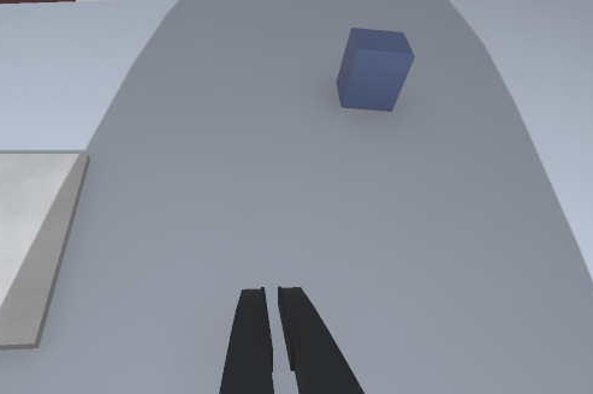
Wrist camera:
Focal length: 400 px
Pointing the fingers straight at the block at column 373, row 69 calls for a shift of 7.1 centimeters right and 9.4 centimeters up.
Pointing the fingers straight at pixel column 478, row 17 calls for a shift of 22.1 centimeters right and 15.6 centimeters up.
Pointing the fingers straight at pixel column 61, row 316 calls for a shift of 8.3 centimeters left and 1.1 centimeters down.
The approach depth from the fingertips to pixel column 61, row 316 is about 0.7 centimeters.
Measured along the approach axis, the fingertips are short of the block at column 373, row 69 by 11.1 centimeters.
